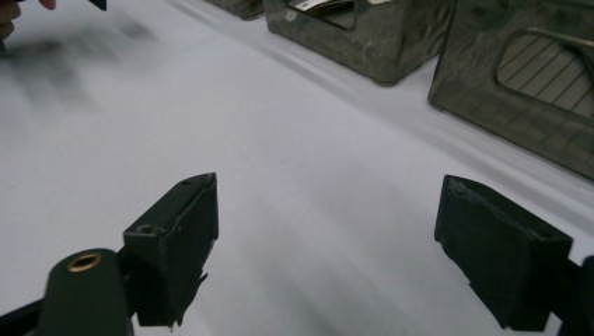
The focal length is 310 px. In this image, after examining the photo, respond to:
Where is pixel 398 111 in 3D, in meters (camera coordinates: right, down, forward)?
(0.068, -0.038, 0.202)

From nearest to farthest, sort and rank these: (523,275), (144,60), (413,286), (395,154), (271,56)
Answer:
(523,275)
(413,286)
(395,154)
(271,56)
(144,60)

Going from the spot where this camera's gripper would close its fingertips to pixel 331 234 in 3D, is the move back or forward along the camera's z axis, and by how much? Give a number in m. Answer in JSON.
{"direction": "forward", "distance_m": 0.036}

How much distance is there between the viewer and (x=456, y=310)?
121 mm

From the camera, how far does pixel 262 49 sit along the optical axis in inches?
10.79

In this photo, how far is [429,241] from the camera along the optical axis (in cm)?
14.0

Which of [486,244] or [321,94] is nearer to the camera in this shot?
[486,244]

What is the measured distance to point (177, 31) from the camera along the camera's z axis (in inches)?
12.50

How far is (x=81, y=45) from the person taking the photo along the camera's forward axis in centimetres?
32.1

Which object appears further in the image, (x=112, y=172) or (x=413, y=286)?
(x=112, y=172)

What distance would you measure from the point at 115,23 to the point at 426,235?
0.397 meters

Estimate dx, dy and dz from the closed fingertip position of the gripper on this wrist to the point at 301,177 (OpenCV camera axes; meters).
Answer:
(-0.006, -0.001, 0.062)

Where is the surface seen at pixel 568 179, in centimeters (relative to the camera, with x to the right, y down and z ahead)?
(13.9, 0.6, 15.5)

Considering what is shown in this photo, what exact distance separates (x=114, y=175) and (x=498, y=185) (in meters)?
0.222

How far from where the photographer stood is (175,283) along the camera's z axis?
68mm

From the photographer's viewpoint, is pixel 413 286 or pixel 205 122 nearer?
pixel 413 286

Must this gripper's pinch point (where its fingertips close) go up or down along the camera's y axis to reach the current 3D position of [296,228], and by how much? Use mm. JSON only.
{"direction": "down", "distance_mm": 24}

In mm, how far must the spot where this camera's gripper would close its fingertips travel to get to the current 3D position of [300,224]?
47

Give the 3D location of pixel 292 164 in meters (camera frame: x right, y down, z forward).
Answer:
(-0.003, -0.002, 0.181)

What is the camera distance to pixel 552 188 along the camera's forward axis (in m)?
0.152

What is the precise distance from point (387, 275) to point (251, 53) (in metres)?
0.218

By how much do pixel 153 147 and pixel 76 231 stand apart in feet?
0.218

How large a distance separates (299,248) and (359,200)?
0.132 feet

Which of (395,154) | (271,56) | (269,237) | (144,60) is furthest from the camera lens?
(144,60)

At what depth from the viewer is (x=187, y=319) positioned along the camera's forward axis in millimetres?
129

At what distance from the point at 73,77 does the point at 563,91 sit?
0.382m

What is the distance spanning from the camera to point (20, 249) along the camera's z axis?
0.530 ft
